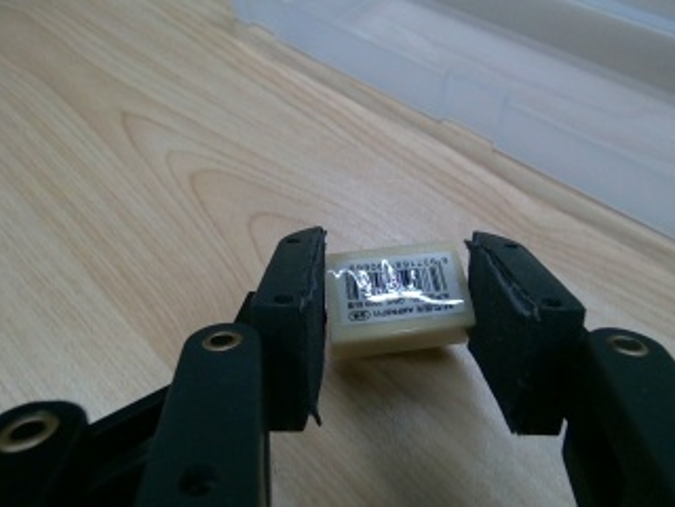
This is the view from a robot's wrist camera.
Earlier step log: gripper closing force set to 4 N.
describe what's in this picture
A black two-finger gripper is around a small cream block with a barcode label, over a light wood-grain surface with a clear plastic container behind.
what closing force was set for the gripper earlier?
4 N
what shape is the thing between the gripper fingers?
rectangular block
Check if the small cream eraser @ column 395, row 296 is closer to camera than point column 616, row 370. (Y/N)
N.
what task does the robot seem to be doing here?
It seems to be picking up or placing a small object with the gripper.
